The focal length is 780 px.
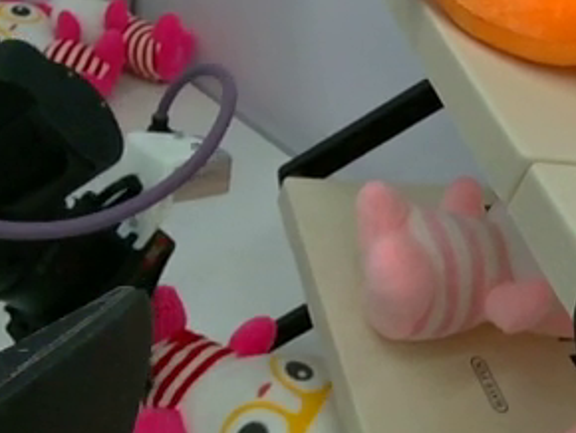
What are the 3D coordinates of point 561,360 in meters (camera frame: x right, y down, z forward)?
(0.175, 0.092, 0.484)

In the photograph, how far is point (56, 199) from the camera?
1.227 feet

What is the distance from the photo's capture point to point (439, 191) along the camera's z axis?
1.948 ft

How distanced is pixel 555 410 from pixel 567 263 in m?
0.24

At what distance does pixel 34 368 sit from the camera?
0.347 feet

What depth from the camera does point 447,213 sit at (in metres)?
0.48

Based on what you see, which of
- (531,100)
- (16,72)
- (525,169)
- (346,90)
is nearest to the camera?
(525,169)

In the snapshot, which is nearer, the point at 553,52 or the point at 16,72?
the point at 553,52

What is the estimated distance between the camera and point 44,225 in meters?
0.37

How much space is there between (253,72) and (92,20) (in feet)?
0.67

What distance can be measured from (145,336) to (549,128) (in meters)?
0.19

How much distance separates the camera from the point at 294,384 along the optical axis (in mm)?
482

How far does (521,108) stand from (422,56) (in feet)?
0.23

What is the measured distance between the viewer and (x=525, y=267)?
442 millimetres

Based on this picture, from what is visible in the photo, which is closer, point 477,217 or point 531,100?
point 531,100

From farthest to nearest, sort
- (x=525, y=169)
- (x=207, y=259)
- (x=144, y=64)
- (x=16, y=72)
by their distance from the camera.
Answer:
(x=144, y=64)
(x=207, y=259)
(x=16, y=72)
(x=525, y=169)

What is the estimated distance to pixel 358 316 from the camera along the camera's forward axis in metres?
0.47

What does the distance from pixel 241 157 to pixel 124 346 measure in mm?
830

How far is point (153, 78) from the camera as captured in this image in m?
1.03

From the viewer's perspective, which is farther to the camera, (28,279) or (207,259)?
(207,259)

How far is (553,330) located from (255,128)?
2.110 feet

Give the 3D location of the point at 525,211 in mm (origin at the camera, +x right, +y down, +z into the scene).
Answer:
(83, -2, 265)

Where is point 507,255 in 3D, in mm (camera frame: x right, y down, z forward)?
(130, 23, 451)
